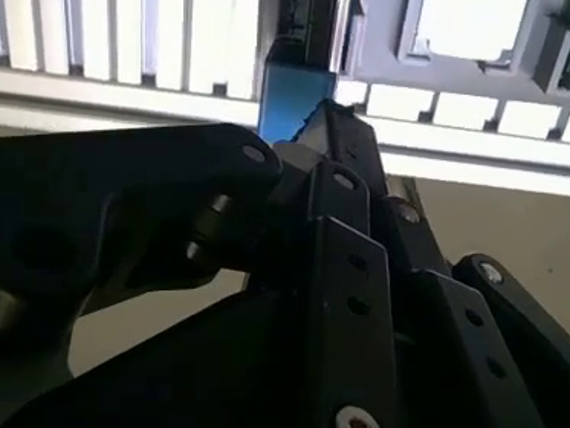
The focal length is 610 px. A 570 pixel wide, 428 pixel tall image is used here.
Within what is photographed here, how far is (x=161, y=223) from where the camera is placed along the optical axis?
0.333ft

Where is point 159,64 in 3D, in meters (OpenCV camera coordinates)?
(-0.070, -0.084, 0.338)

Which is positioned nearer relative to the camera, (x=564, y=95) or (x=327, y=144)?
(x=327, y=144)

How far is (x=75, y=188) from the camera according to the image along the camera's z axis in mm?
85

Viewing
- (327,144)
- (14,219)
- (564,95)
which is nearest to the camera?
(14,219)

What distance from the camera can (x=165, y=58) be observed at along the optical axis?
336mm

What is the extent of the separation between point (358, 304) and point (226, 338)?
1.9 centimetres

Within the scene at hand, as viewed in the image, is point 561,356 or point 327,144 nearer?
point 561,356

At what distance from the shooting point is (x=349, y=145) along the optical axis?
0.14m

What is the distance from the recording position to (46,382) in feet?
0.24

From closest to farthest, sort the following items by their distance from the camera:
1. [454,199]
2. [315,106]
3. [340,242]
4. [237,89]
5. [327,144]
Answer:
[340,242]
[327,144]
[315,106]
[237,89]
[454,199]

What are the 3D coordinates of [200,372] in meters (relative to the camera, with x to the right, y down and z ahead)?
(-0.010, 0.019, 0.075)

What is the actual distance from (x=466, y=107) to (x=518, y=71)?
3.7 cm

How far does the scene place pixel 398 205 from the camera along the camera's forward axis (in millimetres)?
126

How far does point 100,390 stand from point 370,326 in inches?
1.40

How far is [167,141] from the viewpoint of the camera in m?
0.10

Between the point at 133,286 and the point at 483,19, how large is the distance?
0.25 m

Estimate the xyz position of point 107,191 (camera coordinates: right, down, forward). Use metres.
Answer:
(-0.025, -0.003, 0.087)

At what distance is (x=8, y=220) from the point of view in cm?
7.5

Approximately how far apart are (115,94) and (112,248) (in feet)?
0.91

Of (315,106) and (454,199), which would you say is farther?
(454,199)

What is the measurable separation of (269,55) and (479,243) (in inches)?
49.84

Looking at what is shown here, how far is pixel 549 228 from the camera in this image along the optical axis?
1.31 metres
